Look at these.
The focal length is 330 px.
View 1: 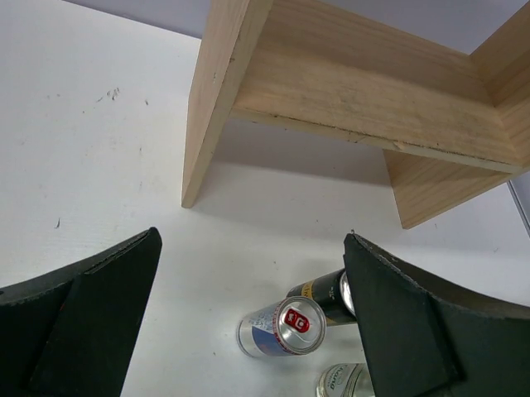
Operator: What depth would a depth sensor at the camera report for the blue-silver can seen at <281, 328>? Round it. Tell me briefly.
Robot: I'd estimate 12 inches.
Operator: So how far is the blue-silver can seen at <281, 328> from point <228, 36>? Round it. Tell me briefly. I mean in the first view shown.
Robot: My estimate is 10 inches.
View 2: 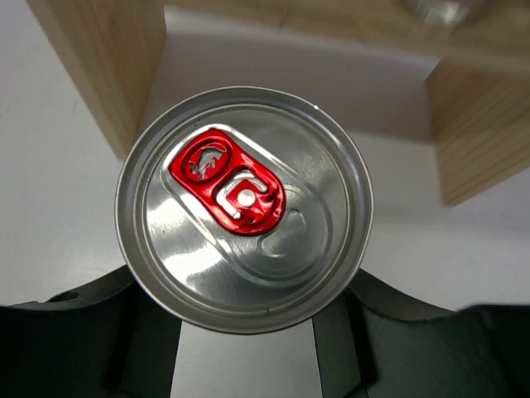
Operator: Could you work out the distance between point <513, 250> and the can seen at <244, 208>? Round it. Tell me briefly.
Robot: About 16 inches.
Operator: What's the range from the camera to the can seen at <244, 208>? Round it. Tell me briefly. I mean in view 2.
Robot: It's roughly 3 inches from the lens.
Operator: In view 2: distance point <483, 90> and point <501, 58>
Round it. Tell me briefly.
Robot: Approximately 8 inches.
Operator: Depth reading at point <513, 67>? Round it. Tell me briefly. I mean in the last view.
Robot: Depth: 8 inches.
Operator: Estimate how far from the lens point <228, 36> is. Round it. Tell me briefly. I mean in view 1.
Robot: Somewhere near 10 inches.
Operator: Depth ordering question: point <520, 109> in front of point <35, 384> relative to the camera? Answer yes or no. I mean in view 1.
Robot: No
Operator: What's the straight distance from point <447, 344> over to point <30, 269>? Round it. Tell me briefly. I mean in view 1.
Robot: Roughly 16 inches.
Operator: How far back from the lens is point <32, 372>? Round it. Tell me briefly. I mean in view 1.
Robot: It's 3 inches away.
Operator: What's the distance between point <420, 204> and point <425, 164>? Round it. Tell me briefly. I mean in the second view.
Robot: Looks like 2 inches.
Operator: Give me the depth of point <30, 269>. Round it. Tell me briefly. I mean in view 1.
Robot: That's 14 inches.
